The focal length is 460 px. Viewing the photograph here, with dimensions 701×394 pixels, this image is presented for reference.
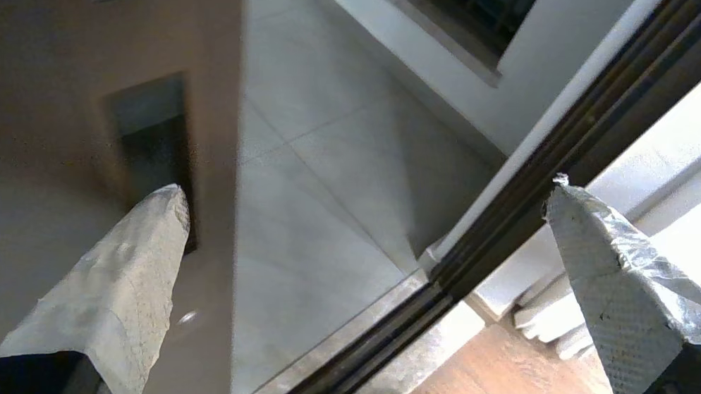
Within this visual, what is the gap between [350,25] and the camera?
5.852 feet

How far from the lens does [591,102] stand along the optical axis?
79.2cm

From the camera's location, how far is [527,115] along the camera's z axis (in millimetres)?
1482

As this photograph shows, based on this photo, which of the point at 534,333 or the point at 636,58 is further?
the point at 534,333

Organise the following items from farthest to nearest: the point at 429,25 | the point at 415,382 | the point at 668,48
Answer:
the point at 429,25 → the point at 415,382 → the point at 668,48

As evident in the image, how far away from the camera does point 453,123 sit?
167.2cm

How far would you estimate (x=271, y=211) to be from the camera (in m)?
1.33

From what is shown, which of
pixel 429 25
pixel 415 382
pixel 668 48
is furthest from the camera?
pixel 429 25

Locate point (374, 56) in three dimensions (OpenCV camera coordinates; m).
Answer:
(0.085, -0.526, 1.765)

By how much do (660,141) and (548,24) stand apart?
676 millimetres

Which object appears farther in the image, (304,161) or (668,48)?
(304,161)

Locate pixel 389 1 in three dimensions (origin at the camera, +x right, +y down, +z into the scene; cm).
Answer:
(13.1, -67.2, 162.1)

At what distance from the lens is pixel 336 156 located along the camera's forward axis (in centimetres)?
148.7

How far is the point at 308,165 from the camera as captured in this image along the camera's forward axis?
1.44 m

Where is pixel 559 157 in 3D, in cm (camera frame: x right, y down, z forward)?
(38.2, -7.1, 86.4)

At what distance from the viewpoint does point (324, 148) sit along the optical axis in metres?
1.49

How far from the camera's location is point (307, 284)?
124.8cm

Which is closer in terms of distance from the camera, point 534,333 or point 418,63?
point 534,333

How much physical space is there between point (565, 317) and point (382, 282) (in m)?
0.47

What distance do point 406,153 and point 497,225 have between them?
0.57 m

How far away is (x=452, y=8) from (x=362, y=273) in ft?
3.09

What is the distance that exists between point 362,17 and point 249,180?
808 millimetres

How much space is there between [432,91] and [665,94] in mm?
1042
